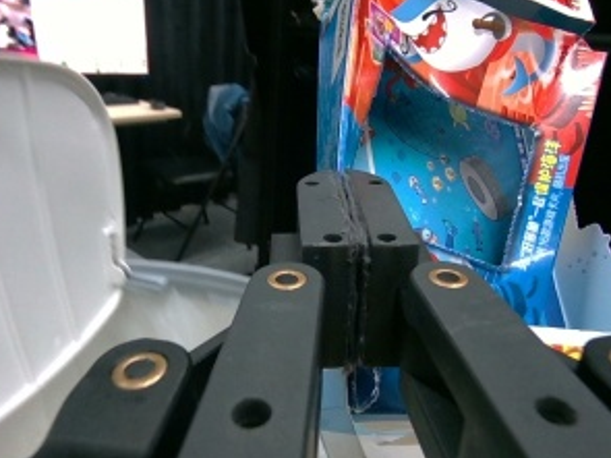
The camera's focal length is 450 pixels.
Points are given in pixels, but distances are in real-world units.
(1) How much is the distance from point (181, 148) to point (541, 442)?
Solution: Around 240.6 cm
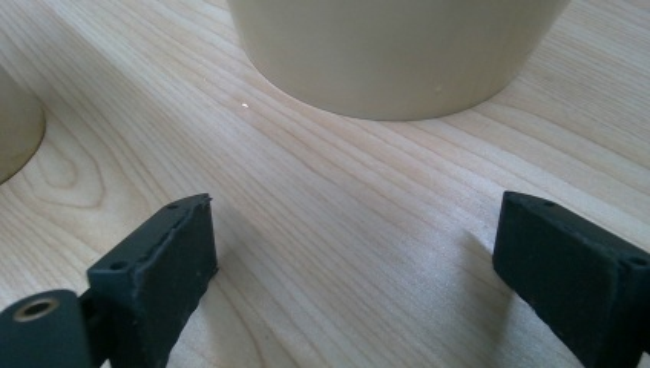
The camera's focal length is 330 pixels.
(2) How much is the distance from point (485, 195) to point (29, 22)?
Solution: Around 20.9 cm
